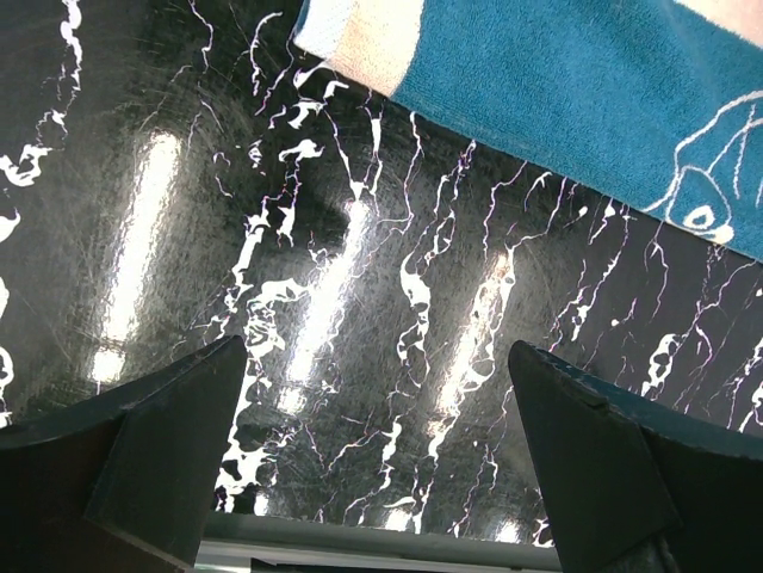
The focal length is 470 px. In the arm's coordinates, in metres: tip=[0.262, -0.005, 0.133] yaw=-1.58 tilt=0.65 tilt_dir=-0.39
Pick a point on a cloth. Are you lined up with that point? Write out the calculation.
Cloth: pixel (628, 96)
Spot straight below the gripper: (319, 266)
Gap right in the picture ≈ 0.179 m
Gap up in the picture ≈ 0.099 m
Picture right, in the arm's axes = (cos(yaw), sin(yaw)) = (cos(-1.58), sin(-1.58)) = (-0.009, -1.000)
Picture up, in the arm's axes = (-sin(yaw), cos(yaw)) = (1.000, -0.009)
Move = gap right * picture right + gap up * picture up = 0.179 * (-0.009, -1.000) + 0.099 * (1.000, -0.009) = (0.097, -0.180) m
Goal = tip + move = (0.262, -0.005) + (0.097, -0.180) = (0.359, -0.185) m
Length of the move = sqrt(0.097^2 + (-0.180)^2) = 0.204 m
Lined up (within 0.02 m)? 0.204 >= 0.02, so no
